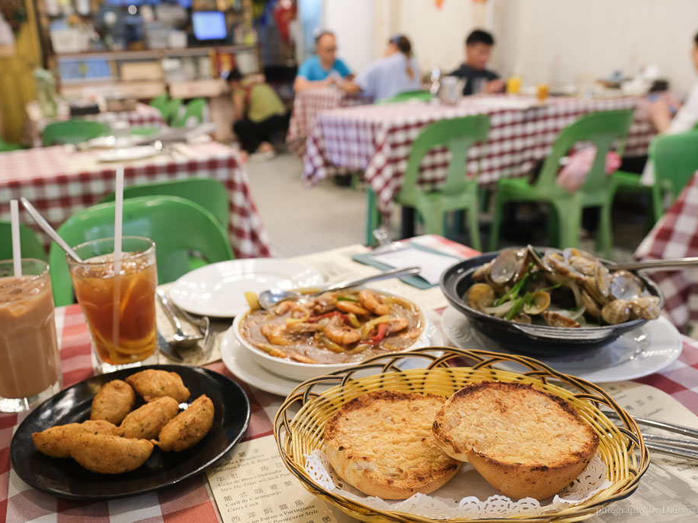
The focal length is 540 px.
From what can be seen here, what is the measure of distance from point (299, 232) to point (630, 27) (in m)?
3.50

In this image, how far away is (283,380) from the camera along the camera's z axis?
0.74 m

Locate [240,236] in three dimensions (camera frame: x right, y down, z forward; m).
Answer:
(-0.46, -0.10, 2.25)

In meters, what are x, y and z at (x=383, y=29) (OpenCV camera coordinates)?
(0.48, -3.28, 7.62)

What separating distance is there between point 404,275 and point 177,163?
1.38 meters

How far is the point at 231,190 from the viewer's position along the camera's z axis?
2.28 meters

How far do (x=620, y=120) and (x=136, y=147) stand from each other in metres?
2.53

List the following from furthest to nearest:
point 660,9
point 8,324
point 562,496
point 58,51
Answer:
point 58,51, point 660,9, point 8,324, point 562,496

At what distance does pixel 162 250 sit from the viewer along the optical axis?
1.53 meters

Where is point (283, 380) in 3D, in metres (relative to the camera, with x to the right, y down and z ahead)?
(-0.09, 0.16, 0.74)

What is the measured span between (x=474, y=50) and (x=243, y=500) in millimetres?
5354

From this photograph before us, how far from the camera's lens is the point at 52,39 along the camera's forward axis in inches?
301

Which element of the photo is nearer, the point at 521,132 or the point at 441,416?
the point at 441,416

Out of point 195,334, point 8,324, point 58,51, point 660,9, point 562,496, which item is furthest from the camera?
point 58,51

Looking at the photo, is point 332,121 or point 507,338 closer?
point 507,338

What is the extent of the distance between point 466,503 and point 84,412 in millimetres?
484

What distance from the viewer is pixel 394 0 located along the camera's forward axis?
7.47 metres

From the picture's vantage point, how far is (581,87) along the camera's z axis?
4.46 m

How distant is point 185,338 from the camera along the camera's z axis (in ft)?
2.80

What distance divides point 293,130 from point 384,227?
3016mm

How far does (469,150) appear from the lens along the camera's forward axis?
10.4 ft

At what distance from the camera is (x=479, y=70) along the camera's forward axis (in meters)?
5.33

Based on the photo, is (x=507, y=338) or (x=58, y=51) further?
(x=58, y=51)
